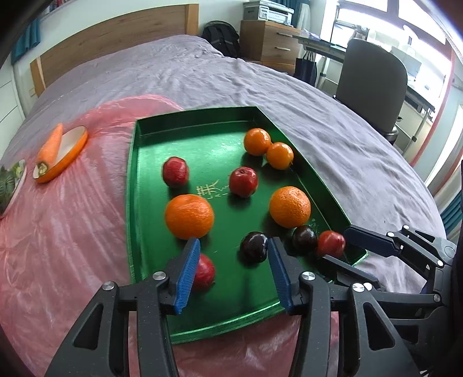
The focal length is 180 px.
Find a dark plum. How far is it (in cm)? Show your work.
Pixel: (255, 246)
Endpoints: (253, 231), (253, 264)
Span in the image = 264 - 231 = 33 px
Real span: about 3.0 cm
Distance from the camera = focal length * real span / span in the image = 180 * 3.0 / 33 = 16.4 cm
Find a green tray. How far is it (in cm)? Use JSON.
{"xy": [132, 186], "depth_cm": 17.7}
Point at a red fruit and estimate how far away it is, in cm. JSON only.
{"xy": [331, 243], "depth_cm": 15.0}
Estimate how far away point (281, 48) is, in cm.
116.6
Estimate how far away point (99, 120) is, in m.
0.287
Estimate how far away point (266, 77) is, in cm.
50.7
